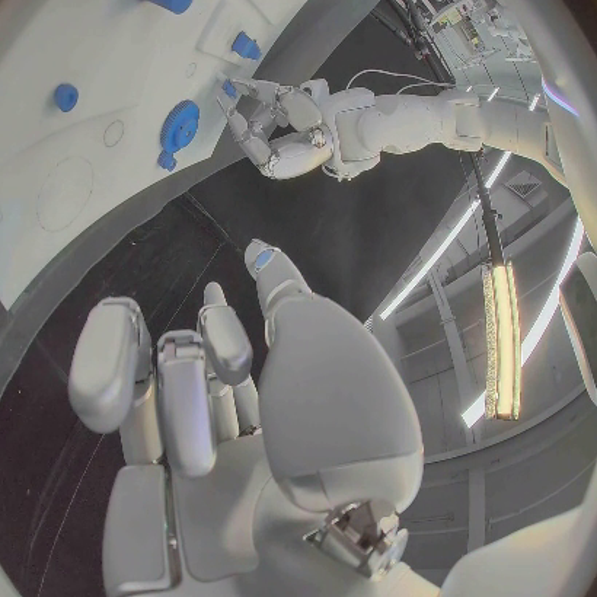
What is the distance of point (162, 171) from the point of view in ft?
0.741

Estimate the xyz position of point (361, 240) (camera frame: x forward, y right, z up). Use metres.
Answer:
(0.976, 0.326, 0.236)

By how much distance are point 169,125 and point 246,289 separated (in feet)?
2.387

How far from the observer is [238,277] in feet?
2.832

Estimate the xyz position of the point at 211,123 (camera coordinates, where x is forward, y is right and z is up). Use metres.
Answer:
(0.260, -0.135, 0.238)

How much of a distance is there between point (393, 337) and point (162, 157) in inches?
117.10

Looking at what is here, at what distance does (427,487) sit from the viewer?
4.071ft

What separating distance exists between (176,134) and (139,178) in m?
0.068

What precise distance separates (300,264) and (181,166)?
76.6 centimetres

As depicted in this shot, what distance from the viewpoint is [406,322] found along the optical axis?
2904 millimetres

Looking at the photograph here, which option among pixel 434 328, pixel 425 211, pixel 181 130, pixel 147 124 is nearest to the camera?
pixel 147 124

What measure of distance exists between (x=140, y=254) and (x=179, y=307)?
220 mm

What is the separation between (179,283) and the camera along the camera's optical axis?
66.9 centimetres

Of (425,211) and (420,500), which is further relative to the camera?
(420,500)

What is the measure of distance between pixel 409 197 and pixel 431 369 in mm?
2171

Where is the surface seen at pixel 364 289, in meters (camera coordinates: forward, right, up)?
(1.146, 0.395, 0.048)

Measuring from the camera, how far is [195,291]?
70.5cm

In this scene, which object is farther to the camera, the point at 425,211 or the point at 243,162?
the point at 425,211

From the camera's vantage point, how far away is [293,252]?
97.2 cm

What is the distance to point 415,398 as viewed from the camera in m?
2.201

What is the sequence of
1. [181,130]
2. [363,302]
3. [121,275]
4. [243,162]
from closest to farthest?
1. [181,130]
2. [121,275]
3. [243,162]
4. [363,302]

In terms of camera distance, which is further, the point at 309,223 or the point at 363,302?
the point at 363,302

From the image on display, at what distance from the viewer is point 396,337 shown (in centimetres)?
276.5
